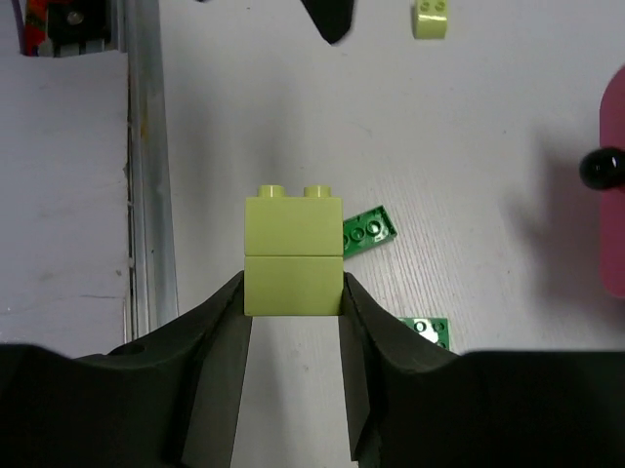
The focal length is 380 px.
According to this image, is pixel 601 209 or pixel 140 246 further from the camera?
pixel 140 246

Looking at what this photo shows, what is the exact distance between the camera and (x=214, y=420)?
3.51 inches

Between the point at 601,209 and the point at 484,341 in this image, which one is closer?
the point at 601,209

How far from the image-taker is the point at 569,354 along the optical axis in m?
0.034

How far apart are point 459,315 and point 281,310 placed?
0.257 meters

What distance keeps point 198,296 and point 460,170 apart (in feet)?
0.911

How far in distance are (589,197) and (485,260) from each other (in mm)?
120

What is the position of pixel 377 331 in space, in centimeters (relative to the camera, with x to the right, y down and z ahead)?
(1.5, 2.2, 9.0)

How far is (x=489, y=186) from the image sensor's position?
14.40 inches

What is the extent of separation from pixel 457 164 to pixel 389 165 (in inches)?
2.63

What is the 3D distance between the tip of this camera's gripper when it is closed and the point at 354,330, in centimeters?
5.5

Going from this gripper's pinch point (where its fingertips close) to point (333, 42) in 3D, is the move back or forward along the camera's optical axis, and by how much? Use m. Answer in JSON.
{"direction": "forward", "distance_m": 0.031}

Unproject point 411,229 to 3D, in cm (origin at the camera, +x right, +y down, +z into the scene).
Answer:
(9.2, -1.0, 35.8)

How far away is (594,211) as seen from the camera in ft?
1.158

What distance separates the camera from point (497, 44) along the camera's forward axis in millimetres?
411

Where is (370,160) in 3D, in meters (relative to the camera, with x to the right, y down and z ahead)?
(0.057, -0.079, 0.380)

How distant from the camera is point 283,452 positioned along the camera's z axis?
0.310 m

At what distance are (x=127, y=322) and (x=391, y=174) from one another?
283 mm

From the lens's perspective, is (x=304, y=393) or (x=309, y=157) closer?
(x=304, y=393)

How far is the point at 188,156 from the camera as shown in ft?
1.293

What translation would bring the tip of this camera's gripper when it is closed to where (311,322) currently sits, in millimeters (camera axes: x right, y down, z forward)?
(5, 56, 190)

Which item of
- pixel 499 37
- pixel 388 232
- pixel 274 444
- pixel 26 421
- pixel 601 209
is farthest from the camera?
pixel 499 37

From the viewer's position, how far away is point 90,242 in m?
0.368

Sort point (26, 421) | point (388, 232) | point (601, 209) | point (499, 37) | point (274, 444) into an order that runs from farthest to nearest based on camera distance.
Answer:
point (499, 37)
point (388, 232)
point (274, 444)
point (601, 209)
point (26, 421)

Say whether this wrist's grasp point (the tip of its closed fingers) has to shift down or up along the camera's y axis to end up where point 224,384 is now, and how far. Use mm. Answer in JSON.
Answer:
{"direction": "down", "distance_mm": 21}

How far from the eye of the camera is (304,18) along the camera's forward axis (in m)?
0.437

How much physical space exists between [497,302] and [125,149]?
39.2 cm
